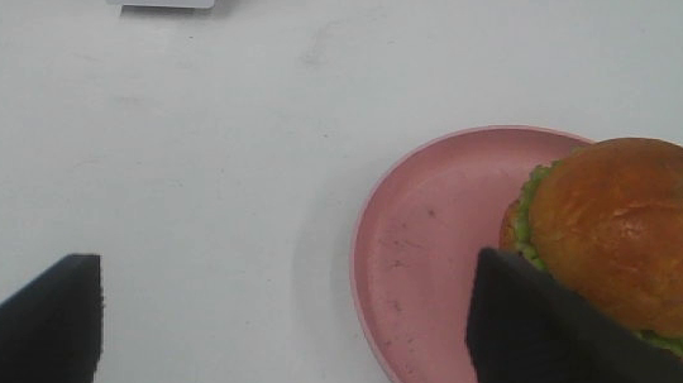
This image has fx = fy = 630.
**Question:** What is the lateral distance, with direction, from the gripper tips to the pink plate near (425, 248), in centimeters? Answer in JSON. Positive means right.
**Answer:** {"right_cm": 9.0}

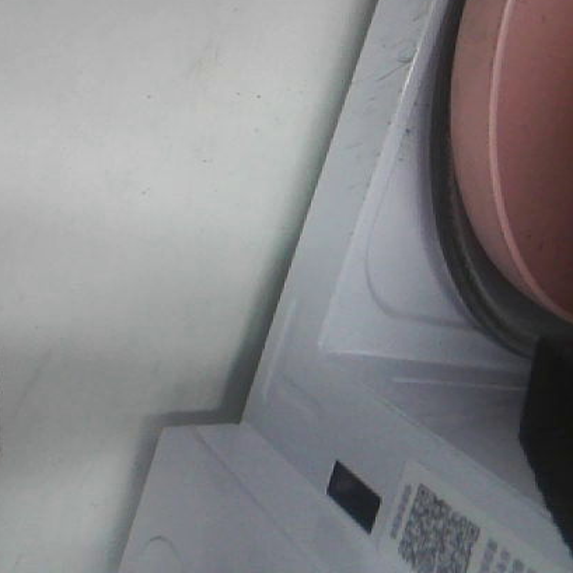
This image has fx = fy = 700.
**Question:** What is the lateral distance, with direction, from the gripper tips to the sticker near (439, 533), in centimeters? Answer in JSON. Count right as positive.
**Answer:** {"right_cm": 4.0}

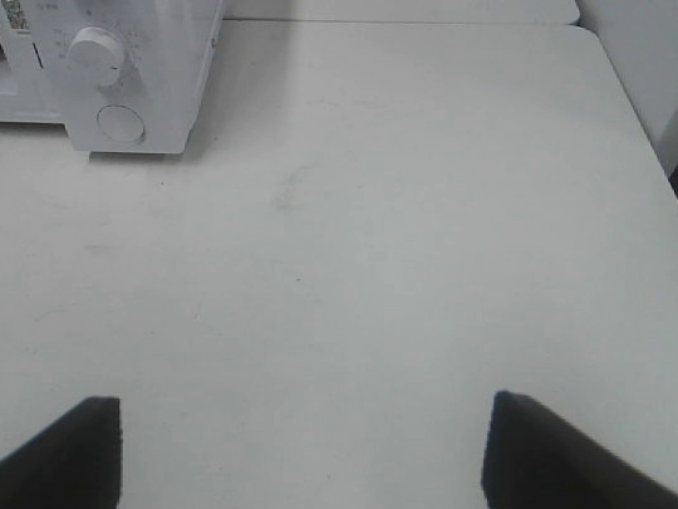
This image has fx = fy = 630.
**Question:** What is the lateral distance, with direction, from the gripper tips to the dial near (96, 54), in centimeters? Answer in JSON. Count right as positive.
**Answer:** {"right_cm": -13.4}

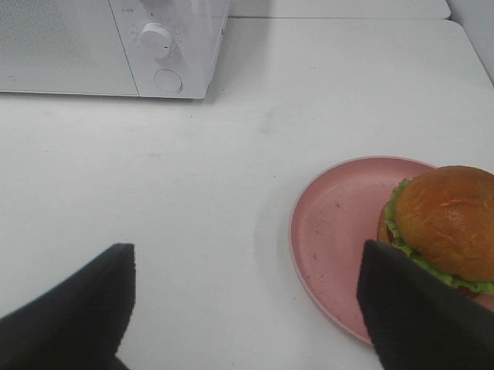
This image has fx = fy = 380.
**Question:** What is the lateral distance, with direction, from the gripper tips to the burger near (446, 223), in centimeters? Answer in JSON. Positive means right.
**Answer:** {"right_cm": 15.5}

